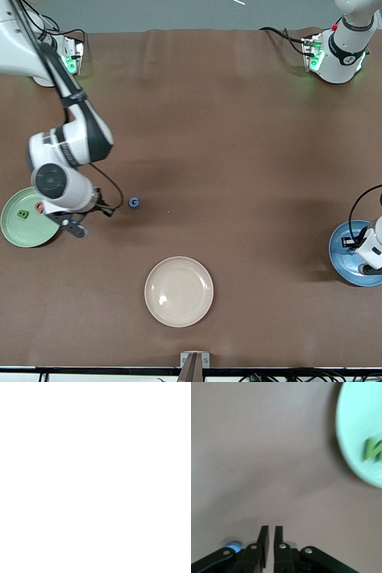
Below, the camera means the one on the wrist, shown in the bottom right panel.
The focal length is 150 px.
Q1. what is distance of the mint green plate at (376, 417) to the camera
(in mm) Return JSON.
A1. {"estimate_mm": 210}

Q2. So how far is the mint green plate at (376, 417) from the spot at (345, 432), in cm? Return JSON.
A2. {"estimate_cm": 5.7}

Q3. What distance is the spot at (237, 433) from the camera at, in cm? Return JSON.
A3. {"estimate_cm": 19.8}

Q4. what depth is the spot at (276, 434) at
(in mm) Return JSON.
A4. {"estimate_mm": 204}

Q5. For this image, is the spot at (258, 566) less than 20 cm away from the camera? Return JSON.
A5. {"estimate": true}

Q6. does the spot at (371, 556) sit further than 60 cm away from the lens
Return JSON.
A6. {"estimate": false}

